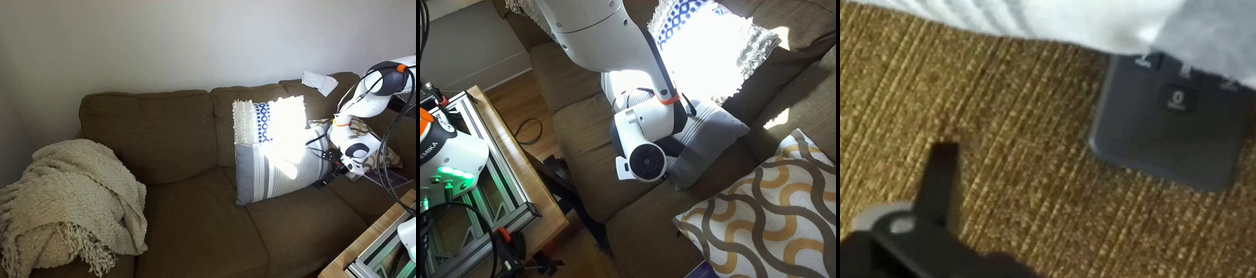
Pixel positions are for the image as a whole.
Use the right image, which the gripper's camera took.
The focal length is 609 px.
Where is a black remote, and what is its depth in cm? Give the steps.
Pixel: (1172, 125)
Edges: (1098, 97), (1244, 141)
Apparent span = √((1244 - 1098)² + (141 - 97)²) = 152 px
Actual span ≈ 4.5 cm
Distance from the camera = focal length · actual span / apparent span = 609 · 4.5 / 152 = 18.0 cm
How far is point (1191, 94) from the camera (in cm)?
18.4
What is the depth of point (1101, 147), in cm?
18.9
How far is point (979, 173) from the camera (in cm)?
20.4
